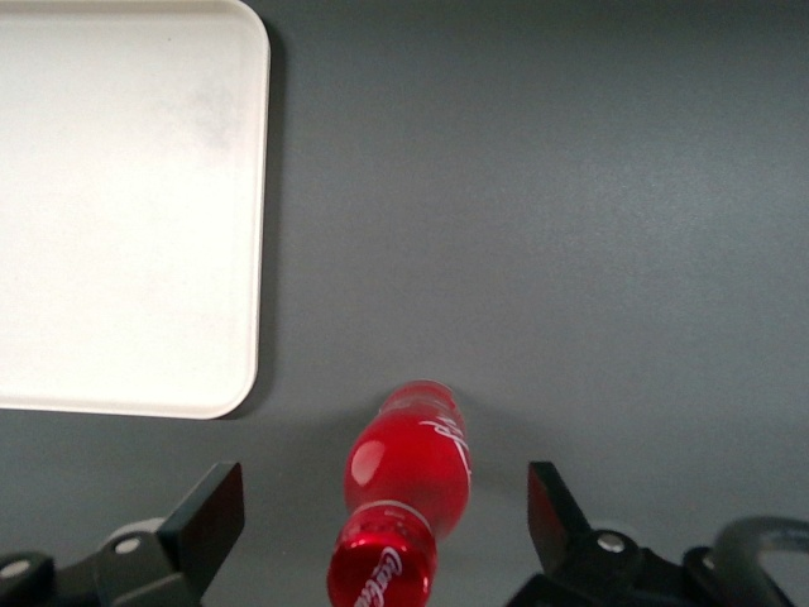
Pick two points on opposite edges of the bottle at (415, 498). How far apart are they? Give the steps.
Actual size ≈ 4.5 cm
Endpoints: (343, 487), (464, 507)
Size in pixels = sqrt((464 - 343)^2 + (507 - 487)^2) = 123 px
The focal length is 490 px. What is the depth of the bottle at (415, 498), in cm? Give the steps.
Distance from the camera = focal length * actual size / size in pixels = 490 * 4.5 / 123 = 17.9 cm
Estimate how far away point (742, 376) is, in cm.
29.2
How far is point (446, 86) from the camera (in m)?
0.306
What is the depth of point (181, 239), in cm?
31.4
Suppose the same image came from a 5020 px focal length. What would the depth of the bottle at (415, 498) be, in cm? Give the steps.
Distance from the camera = focal length * actual size / size in pixels = 5020 * 4.5 / 123 = 183.7 cm
